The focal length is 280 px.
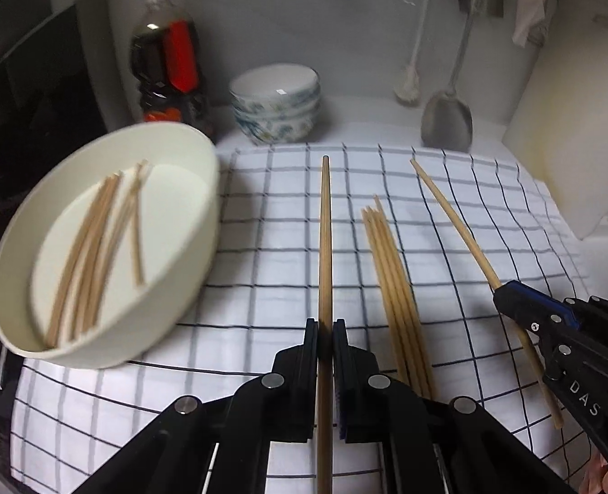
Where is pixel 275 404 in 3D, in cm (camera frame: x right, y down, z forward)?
(-0.9, 4.4, 7.0)

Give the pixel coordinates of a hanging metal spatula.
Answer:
(447,118)

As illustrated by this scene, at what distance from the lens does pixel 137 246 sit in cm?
23.2

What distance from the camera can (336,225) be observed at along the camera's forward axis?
28.2 centimetres

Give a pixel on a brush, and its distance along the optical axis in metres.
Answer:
[409, 86], 0.368 metres

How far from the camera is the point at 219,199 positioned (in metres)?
0.305

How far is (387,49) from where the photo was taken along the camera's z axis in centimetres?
33.4

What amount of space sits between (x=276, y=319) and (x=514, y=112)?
578 mm

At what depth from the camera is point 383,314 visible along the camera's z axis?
221 millimetres

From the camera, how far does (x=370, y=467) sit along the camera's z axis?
0.474 feet

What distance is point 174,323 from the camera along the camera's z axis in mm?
203

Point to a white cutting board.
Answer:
(592,127)

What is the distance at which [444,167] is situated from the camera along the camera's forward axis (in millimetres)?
333

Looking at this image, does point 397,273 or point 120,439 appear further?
point 397,273

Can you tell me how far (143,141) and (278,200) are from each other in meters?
0.195

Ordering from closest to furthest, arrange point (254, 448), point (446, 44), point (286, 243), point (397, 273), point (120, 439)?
point (254, 448) < point (120, 439) < point (397, 273) < point (286, 243) < point (446, 44)

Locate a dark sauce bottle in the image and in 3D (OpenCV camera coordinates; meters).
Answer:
[166, 59], at (-0.175, -0.232, 0.256)

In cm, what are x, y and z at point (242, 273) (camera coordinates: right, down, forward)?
(-5.6, 2.3, 24.5)

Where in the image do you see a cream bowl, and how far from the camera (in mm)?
(188,244), 171 mm

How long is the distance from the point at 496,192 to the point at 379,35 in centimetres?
28.9

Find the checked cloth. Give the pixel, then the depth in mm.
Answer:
[279,236], 272 mm

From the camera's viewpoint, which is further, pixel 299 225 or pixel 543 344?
pixel 299 225

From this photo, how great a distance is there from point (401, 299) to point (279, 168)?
20.5 centimetres
